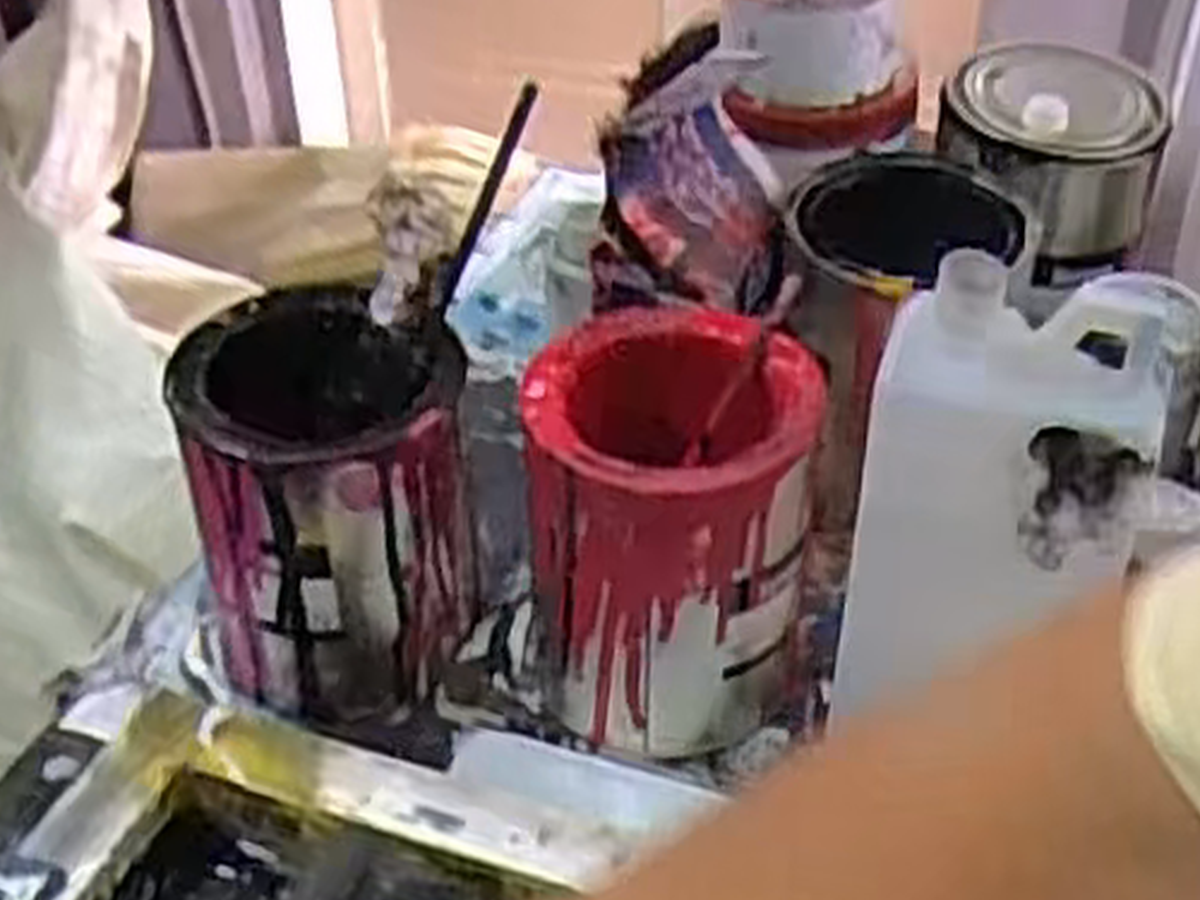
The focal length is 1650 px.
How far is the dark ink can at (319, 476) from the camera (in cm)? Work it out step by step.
Endpoints: (328, 282), (328, 726)
True size ≈ 17.9 cm
Apparent size = 726 - 282 = 444 px
Depth = focal length * true size / apparent size = 1650 * 17.9 / 444 = 66.5 cm
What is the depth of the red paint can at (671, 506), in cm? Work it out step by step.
Endpoints: (665, 306), (665, 762)
True size ≈ 17.8 cm
Apparent size = 762 - 306 = 456 px
Depth = focal length * true size / apparent size = 1650 * 17.8 / 456 = 64.4 cm
